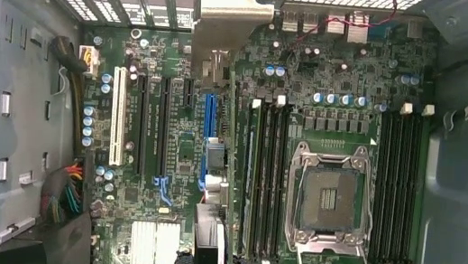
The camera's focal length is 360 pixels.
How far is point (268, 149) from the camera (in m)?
0.326
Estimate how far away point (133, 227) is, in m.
0.327
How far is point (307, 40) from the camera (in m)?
0.318
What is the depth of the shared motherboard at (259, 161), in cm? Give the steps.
Real span ~ 30.8 cm
Edge pixels: (92, 149), (422, 174)
Span in pixels = sqrt((422 - 92)**2 + (174 - 149)**2) = 331 px
Distance = focal length * real span / span in pixels = 360 * 30.8 / 331 = 33.5 cm
